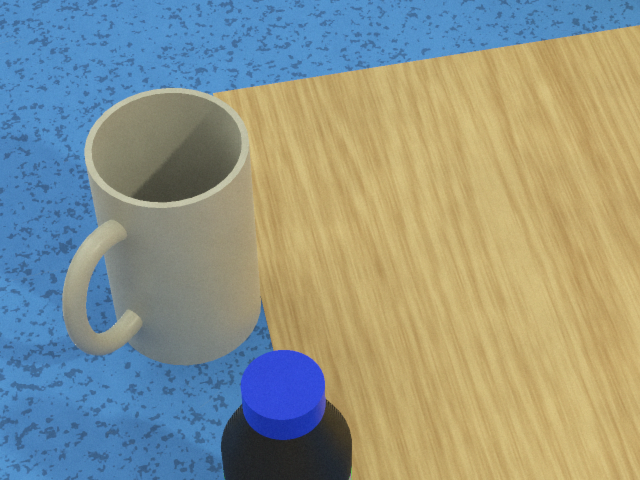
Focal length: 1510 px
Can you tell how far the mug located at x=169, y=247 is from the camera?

about 63.4 cm

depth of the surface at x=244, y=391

about 53.4 cm

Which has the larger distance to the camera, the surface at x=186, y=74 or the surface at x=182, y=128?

the surface at x=186, y=74

